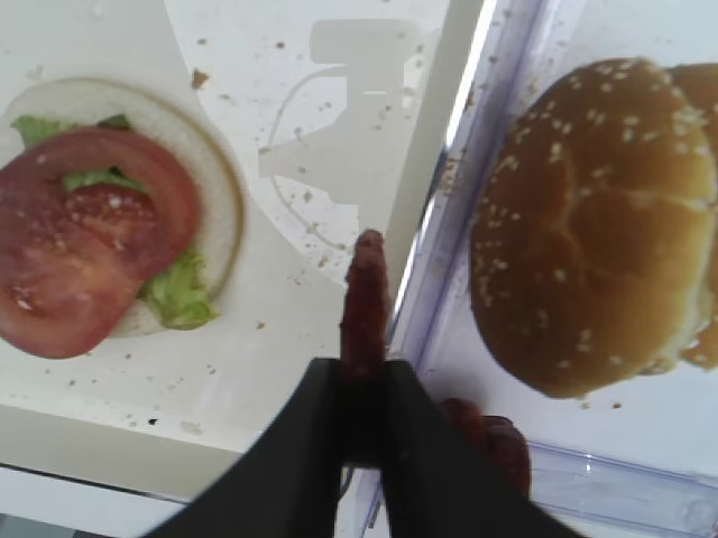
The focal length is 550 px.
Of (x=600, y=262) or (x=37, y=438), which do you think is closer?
(x=600, y=262)

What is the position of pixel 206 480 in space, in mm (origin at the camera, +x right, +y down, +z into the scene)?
(-67, 99, 238)

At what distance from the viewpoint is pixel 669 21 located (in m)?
0.19

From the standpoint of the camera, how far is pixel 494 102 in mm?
196

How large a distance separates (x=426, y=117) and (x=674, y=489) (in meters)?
0.21

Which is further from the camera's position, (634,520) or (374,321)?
(634,520)

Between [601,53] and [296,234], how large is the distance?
0.415 ft

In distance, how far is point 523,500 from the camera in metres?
0.07

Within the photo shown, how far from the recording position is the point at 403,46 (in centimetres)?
18.9

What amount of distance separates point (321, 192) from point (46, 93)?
3.88 inches

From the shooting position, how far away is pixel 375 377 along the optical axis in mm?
108

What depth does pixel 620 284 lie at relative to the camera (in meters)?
0.12

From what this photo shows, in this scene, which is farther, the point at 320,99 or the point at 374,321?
the point at 320,99

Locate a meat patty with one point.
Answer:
(366, 286)

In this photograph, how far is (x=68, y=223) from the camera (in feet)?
0.61

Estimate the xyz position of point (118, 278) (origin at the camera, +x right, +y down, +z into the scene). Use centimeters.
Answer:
(-8.5, 0.9, 19.3)

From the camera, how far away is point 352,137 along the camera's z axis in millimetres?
200
